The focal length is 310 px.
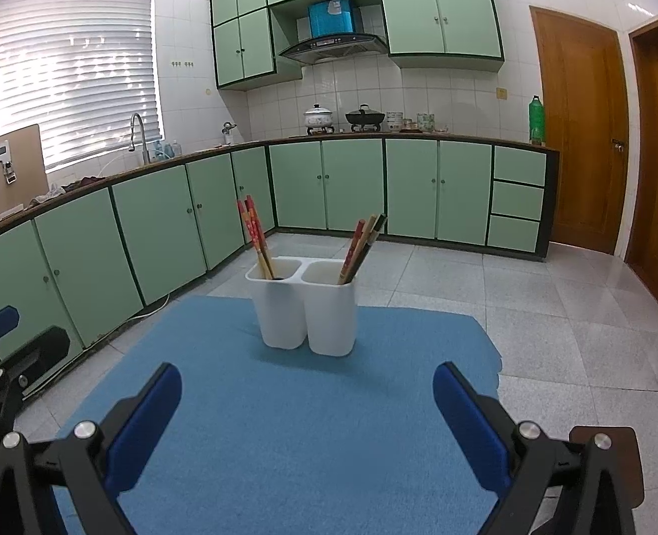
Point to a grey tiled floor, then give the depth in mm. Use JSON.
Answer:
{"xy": [555, 304], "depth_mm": 1339}

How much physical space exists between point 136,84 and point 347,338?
7.593 feet

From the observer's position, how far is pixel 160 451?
0.902 feet

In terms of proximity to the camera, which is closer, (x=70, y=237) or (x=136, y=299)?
(x=70, y=237)

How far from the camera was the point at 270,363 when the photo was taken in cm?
42.4

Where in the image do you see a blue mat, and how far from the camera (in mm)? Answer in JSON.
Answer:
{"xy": [285, 444], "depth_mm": 300}

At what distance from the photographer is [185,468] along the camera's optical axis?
10.21 inches

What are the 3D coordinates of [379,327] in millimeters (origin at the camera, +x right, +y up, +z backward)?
(83, -97, -490)

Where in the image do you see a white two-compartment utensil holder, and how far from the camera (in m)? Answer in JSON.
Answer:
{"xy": [305, 311], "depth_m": 0.414}

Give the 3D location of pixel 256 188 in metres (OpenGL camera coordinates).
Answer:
(-0.544, 0.608, -2.251)

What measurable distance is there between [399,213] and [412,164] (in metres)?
0.369

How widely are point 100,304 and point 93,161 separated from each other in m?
0.982

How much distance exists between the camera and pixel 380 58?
2084 millimetres

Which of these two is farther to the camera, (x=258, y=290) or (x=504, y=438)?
(x=258, y=290)

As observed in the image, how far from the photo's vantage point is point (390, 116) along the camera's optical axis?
195.1 centimetres

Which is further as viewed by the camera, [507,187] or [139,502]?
[507,187]

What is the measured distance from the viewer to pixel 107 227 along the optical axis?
118.6 cm

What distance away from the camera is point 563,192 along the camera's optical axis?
6.303 feet

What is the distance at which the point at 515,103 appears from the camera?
5.945 ft

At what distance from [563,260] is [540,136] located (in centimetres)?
91.0
